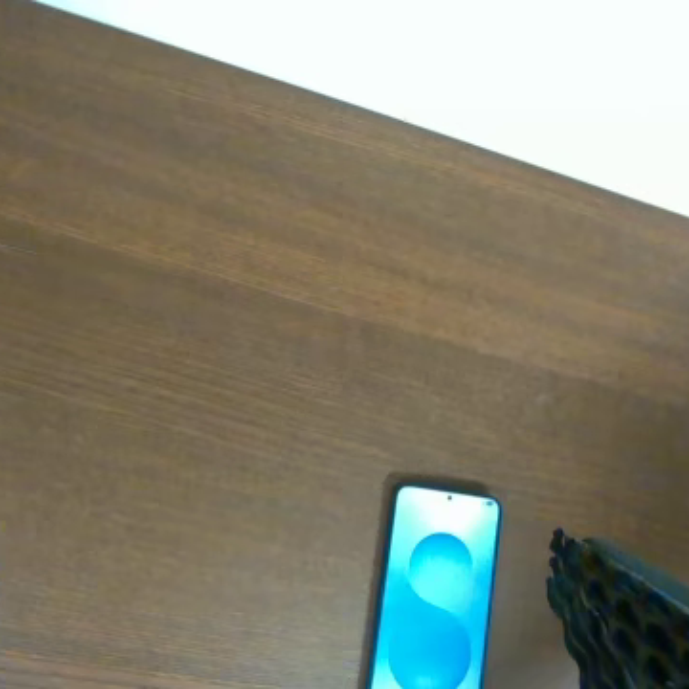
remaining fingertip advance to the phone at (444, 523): 24.6 centimeters
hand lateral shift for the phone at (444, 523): Right by 10.7 centimeters
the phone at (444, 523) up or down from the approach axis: Down
